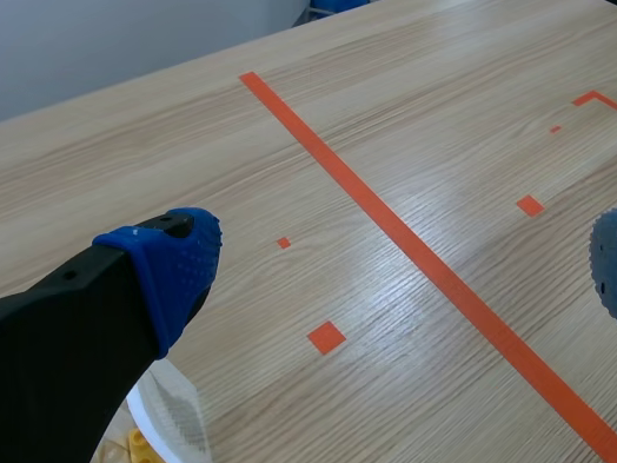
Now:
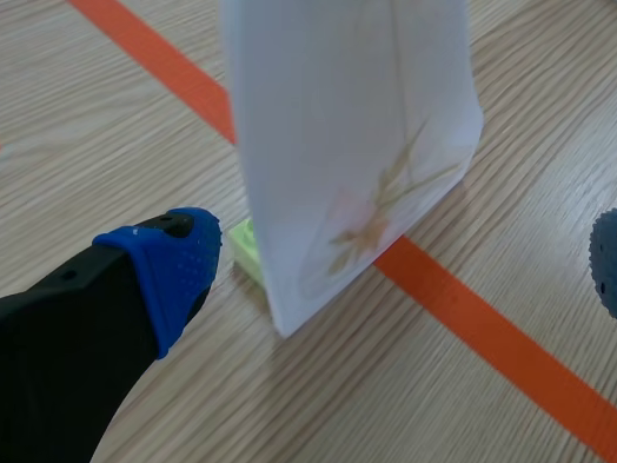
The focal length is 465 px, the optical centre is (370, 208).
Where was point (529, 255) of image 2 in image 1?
[573, 336]
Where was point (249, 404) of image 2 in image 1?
[408, 388]
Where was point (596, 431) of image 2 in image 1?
[599, 443]
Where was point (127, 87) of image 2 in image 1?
[349, 214]
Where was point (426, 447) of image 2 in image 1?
[497, 428]
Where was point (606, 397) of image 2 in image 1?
[610, 425]
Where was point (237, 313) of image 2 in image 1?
[404, 343]
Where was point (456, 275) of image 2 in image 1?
[525, 341]
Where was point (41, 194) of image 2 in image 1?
[311, 270]
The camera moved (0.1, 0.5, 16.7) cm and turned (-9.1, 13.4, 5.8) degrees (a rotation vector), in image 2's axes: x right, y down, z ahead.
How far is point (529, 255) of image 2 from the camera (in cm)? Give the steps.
Same point in image 1: (573, 336)
Lens distortion: small
Corrected for the turn = (573, 336) rotated by (9.1, -13.4, -5.8) degrees = (457, 239)
Shift in x = 457 - 529 = -72 px
Pixels from centre = 457 - 370 = 87 px
Depth = (focal length * move right - pixels from centre * move ahead) / shift = (465 * 0.1 - 87 * 16.7) / (-72) = (46.5 - 1452.9) / (-72) = -1406.4 / (-72) = 19.5 cm
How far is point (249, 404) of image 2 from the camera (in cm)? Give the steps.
Same point in image 1: (408, 388)
Lens distortion: small
Corrected for the turn = (408, 388) rotated by (9.1, -13.4, -5.8) degrees = (313, 309)
Shift in y = 309 - 404 = -95 px
Pixels from centre = 309 - 208 = 101 px
Depth = (focal length * move down - pixels from centre * move ahead) / shift = (465 * 0.5 - 101 * 16.7) / (-95) = (232.5 - 1686.7) / (-95) = -1454.2 / (-95) = 15.3 cm
